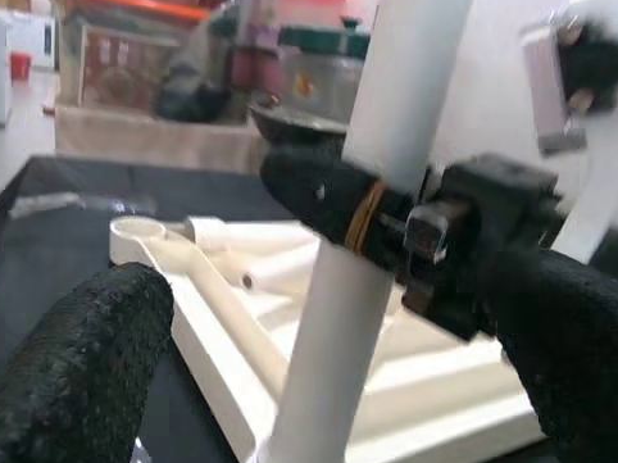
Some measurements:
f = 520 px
- lens-to-surface at 498,276 distance (mm): 99
- greater camera distance (the surface at 326,313, the surface at 507,337): surface at 326,313
- the surface at 90,427 vs the leg at 405,90 closest: surface at 90,427
